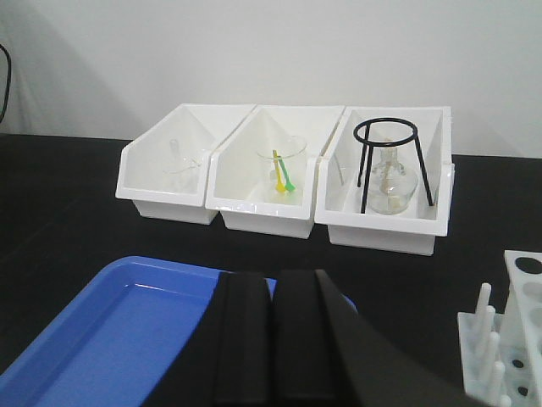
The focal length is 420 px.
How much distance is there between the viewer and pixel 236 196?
0.647 metres

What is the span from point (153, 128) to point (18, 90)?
0.514 metres

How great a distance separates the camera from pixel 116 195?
647 millimetres

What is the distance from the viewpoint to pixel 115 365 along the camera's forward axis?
1.484ft

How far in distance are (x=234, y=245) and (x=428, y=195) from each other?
0.924 ft

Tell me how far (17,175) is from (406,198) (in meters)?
0.787

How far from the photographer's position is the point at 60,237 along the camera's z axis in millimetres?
673

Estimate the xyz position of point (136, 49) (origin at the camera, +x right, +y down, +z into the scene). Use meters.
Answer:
(-0.263, -0.280, 0.827)

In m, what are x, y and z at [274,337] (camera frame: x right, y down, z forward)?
(0.001, 0.030, 0.087)

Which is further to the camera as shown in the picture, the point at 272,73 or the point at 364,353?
the point at 272,73

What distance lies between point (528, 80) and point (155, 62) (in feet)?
2.121

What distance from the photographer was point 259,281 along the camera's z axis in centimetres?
10.8

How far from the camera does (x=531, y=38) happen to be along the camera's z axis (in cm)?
59.2

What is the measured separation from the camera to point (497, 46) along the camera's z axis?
0.612 meters

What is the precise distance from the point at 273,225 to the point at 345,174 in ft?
0.459

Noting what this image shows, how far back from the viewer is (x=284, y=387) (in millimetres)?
73

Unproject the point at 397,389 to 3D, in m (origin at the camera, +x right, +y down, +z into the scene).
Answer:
(0.020, 0.031, 0.065)

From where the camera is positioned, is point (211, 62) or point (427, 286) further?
point (211, 62)

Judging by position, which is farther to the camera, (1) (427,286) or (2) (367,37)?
(2) (367,37)

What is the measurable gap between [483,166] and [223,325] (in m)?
0.690

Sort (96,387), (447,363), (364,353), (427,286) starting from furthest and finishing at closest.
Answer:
(427,286)
(96,387)
(447,363)
(364,353)

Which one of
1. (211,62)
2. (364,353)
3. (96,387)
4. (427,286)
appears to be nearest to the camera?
(364,353)

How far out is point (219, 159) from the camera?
592 mm
